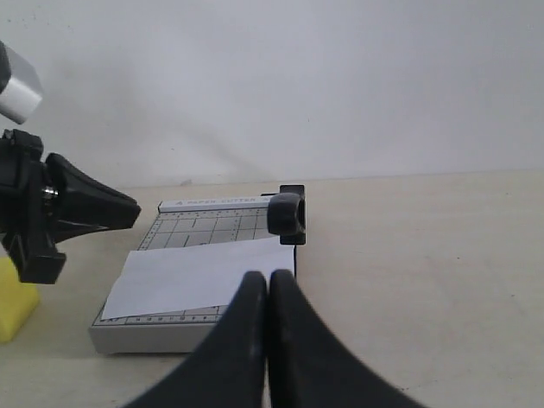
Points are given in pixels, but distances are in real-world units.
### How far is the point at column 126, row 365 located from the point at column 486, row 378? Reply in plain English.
From the point at column 126, row 365 to the point at column 486, row 378 it is 30.3 centimetres.

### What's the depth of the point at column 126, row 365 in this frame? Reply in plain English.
The point at column 126, row 365 is at a depth of 39.1 centimetres.

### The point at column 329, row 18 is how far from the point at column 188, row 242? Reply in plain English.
The Euclidean distance from the point at column 188, row 242 to the point at column 329, row 18 measures 35.1 centimetres.

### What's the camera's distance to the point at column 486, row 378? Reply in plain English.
The distance between the lens and the point at column 486, row 378 is 34.5 centimetres.

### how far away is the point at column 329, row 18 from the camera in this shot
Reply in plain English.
The point at column 329, row 18 appears at a camera distance of 57.0 centimetres.

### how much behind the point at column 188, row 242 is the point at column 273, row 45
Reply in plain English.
Seen from the camera, the point at column 273, row 45 lies further off than the point at column 188, row 242 by about 10.0 centimetres.

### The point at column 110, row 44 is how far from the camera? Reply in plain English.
The camera is separated from the point at column 110, row 44 by 61.2 centimetres.

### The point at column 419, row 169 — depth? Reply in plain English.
The point at column 419, row 169 appears at a camera distance of 67.0 centimetres.

